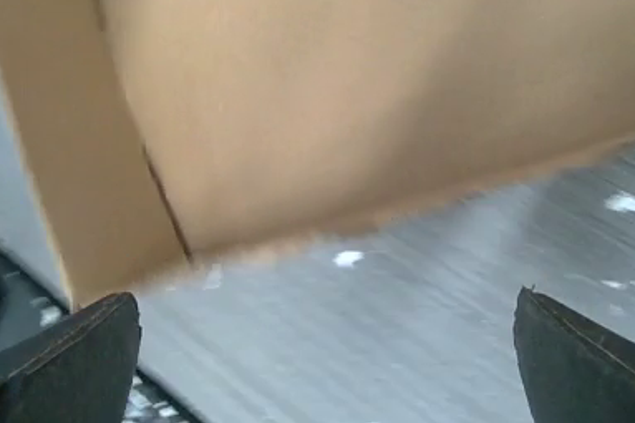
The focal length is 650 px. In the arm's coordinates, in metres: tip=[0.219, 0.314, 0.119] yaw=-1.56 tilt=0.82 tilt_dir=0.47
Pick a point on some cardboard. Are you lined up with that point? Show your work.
Cardboard: at (266, 30)
Where the gripper would land if it went straight down: (446, 232)
Gap right in the picture ≈ -0.076 m
Gap up in the picture ≈ 0.078 m
Picture right, in the arm's axes = (cos(yaw), sin(yaw)) = (cos(-1.56), sin(-1.56)) = (0.011, -1.000)
Picture up, in the arm's axes = (-sin(yaw), cos(yaw)) = (1.000, 0.011)
Move = gap right × picture right + gap up × picture up = -0.076 × (0.011, -1.000) + 0.078 × (1.000, 0.011) = (0.077, 0.077) m
Goal = tip + move = (0.219, 0.314) + (0.077, 0.077) = (0.296, 0.391) m
Distance to move = √(0.077² + 0.077²) = 0.109 m
Lined up (within 0.02 m)? 0.109 ≥ 0.02, so no
